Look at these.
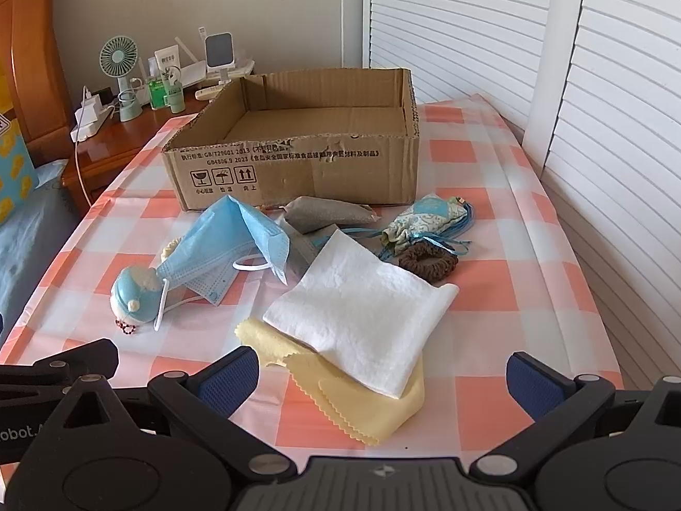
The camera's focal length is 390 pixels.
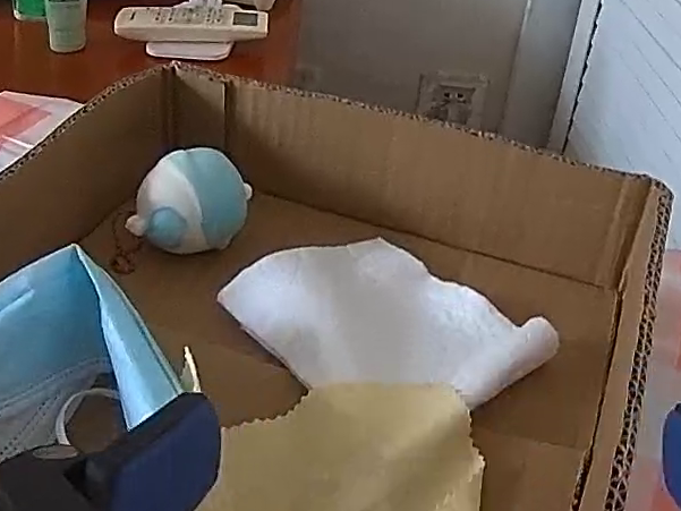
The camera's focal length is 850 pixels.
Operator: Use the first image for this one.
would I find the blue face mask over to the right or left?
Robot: left
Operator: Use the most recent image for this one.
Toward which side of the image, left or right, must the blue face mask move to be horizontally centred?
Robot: right
